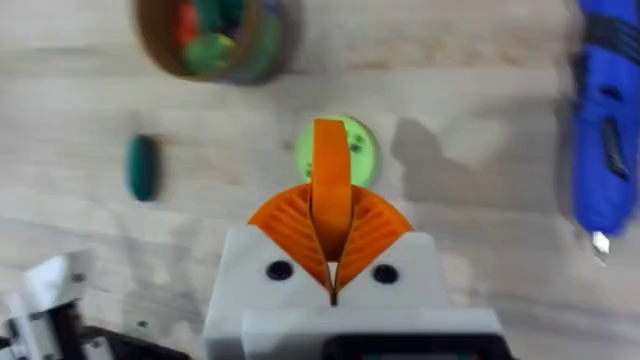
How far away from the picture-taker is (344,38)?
404 millimetres

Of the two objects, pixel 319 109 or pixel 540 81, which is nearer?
pixel 540 81

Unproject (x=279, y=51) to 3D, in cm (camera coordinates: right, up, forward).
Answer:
(-5.2, 14.2, 42.1)

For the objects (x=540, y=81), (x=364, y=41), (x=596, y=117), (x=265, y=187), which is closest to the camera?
(x=596, y=117)

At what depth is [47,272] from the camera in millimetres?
333

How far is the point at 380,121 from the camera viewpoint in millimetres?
399

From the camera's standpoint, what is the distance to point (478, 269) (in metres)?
0.375

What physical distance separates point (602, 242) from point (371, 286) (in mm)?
330

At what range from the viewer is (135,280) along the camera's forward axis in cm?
53.6

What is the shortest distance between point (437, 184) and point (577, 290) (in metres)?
0.162

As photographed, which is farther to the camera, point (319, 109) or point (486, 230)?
point (319, 109)

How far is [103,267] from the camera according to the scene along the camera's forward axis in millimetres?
555

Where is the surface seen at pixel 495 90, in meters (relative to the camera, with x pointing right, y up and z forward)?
(0.168, 0.083, 0.360)

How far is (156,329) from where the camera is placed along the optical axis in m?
0.529

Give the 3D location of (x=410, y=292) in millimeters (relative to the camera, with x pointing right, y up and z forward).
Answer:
(26, -36, 110)

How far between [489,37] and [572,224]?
19.6 cm

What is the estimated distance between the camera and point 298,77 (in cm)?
42.6

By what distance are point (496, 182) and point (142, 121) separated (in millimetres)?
456

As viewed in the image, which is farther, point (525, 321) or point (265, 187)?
point (265, 187)

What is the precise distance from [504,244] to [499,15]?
225 millimetres

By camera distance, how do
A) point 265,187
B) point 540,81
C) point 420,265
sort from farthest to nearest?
point 265,187 → point 540,81 → point 420,265

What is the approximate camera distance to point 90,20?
52.1cm

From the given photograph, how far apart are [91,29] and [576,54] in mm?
599
